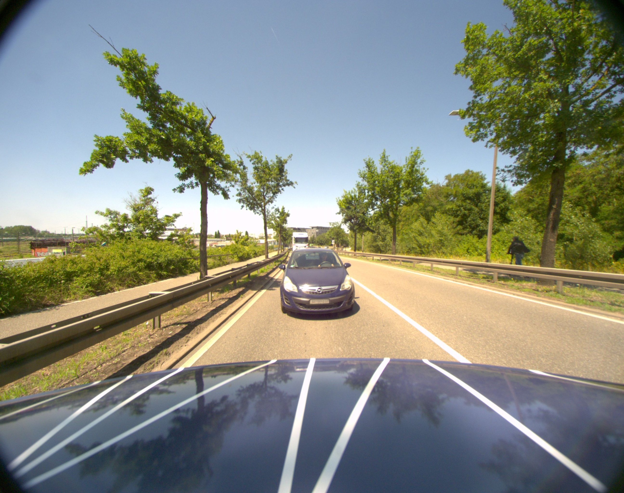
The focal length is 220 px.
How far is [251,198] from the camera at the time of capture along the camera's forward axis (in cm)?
1668

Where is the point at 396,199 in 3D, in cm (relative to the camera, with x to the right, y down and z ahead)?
(633, -378, 1668)

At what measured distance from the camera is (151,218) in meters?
12.6

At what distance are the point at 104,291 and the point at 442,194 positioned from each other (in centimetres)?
3894

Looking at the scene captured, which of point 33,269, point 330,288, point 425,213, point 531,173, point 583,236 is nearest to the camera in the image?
point 330,288

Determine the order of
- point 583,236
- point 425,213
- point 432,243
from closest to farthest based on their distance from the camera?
point 583,236 → point 432,243 → point 425,213

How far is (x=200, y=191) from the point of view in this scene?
6.55 metres

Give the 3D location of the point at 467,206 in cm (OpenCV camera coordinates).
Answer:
(2001, -554, 2851)

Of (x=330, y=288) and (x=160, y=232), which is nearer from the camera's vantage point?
(x=330, y=288)

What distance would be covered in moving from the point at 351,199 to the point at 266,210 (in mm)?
15288

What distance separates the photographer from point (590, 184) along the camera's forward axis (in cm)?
1508

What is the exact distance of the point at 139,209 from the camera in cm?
1279

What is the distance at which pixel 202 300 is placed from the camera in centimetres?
462

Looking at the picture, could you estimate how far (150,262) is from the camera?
916 cm

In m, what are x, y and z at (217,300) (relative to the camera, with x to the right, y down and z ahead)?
(-2.90, 1.57, 6.68)

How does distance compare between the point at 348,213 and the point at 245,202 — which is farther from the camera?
the point at 348,213

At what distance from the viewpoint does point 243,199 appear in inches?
689

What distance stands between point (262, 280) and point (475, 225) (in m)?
29.4

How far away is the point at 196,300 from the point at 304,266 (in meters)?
3.33

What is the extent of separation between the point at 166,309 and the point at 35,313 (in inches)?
172

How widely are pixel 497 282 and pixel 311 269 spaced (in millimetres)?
7648

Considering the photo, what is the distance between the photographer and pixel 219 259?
635 inches

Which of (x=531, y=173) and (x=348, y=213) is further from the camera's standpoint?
(x=348, y=213)
